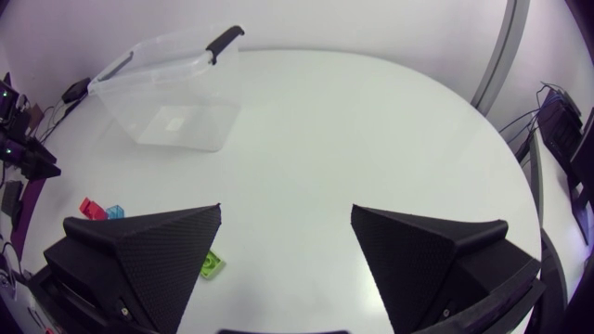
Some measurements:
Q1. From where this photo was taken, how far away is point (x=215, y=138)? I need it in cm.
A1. ~33.5 centimetres

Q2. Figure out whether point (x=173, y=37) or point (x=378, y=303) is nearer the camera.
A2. Point (x=378, y=303)

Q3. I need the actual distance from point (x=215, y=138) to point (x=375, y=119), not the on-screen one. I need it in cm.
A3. ~30.9 centimetres

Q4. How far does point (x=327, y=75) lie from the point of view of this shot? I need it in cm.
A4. ~51.4 centimetres

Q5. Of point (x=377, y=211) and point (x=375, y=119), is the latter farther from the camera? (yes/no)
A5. Yes

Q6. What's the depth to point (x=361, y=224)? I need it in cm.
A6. ~9.1 centimetres

